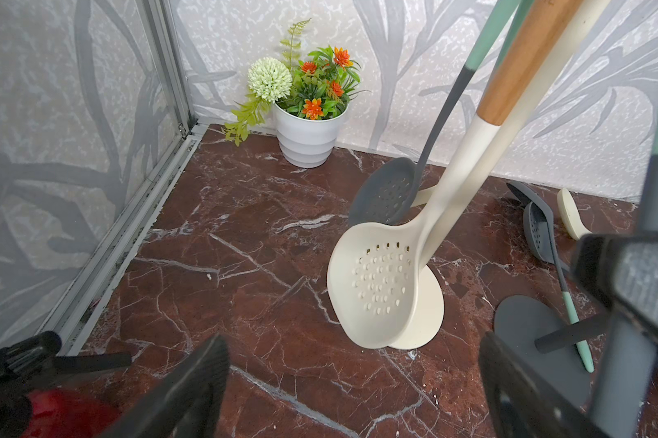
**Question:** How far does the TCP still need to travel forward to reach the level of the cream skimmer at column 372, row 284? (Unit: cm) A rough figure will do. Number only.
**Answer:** 14

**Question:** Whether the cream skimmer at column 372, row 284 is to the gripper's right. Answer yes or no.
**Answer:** Yes.

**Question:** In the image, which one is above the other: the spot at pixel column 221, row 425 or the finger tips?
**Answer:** The finger tips.

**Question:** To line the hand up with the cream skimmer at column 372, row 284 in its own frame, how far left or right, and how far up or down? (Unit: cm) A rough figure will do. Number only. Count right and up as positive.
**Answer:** 2, -11

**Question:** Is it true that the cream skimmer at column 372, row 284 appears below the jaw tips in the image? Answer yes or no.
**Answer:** No.

